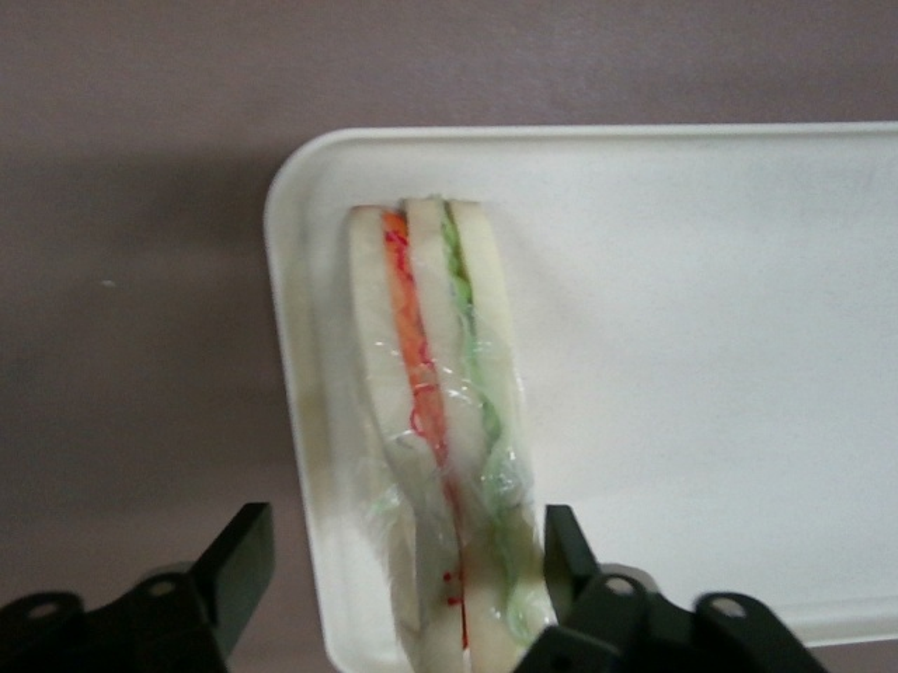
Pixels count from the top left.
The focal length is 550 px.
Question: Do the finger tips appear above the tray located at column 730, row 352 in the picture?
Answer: No.

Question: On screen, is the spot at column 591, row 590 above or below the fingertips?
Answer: The spot at column 591, row 590 appears below the fingertips in the image.

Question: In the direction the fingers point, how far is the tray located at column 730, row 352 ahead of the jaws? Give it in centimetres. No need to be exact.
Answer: About 8 cm, forward only.

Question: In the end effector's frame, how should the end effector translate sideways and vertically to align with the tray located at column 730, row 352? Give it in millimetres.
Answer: Aligning the claw with the tray located at column 730, row 352 in the gripper's frame takes 135 mm right and 35 mm up.

